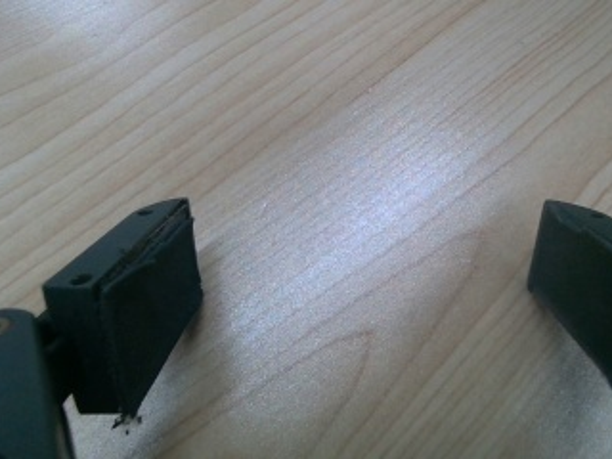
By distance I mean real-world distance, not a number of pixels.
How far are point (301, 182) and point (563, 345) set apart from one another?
0.252 ft

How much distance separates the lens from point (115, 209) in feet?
0.37

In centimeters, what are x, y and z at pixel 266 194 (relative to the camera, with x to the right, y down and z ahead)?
(-1.0, -1.0, 11.3)

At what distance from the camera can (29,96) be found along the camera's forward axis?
0.13 metres

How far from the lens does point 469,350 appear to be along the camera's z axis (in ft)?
0.31

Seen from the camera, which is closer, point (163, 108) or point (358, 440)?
point (358, 440)

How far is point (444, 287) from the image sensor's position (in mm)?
100

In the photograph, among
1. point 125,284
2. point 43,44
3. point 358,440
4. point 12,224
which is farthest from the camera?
point 43,44

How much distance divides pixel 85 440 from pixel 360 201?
81 mm

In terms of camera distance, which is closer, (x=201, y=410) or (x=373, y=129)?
(x=201, y=410)

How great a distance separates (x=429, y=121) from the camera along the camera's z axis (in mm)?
121

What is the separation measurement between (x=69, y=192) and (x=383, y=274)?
87 millimetres

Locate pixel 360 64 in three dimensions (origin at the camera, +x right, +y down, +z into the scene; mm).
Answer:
(18, -53, 131)

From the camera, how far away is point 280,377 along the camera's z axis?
0.306ft

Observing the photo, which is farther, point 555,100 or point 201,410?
point 555,100

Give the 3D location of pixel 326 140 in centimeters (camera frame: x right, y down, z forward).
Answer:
(0.6, -2.6, 12.0)

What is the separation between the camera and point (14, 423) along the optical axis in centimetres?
4.6

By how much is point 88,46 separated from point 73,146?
4.0 centimetres

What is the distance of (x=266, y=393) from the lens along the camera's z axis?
0.09m

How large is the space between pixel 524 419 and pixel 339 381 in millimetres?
42

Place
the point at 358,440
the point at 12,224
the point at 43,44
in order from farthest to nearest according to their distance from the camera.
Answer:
the point at 43,44
the point at 12,224
the point at 358,440

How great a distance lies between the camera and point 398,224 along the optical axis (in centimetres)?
10.8

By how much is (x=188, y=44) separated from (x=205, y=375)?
104 millimetres
